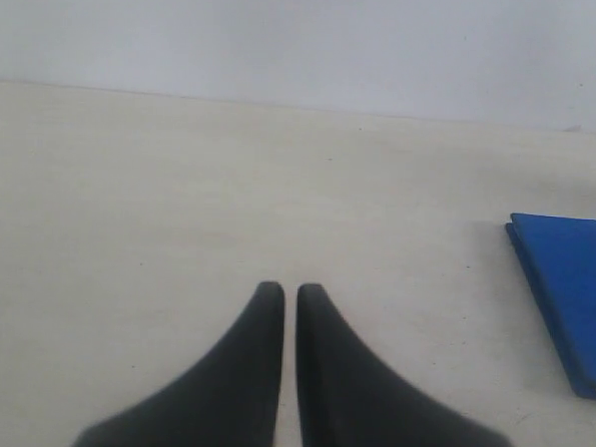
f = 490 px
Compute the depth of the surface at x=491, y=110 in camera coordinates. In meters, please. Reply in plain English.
About 0.669 m.
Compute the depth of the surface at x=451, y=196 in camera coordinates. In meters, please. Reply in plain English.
About 0.515 m.
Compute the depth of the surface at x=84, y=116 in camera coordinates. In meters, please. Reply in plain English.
About 0.598 m.
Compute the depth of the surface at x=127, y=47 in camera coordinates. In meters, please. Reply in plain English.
About 0.617 m.
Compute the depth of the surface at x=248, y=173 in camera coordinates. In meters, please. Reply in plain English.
About 0.519 m.
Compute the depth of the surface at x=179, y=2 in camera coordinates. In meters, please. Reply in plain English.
About 0.580 m.
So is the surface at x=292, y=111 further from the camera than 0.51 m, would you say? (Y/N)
Y.
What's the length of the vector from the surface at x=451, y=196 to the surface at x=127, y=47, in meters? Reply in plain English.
Somewhere around 0.433 m.
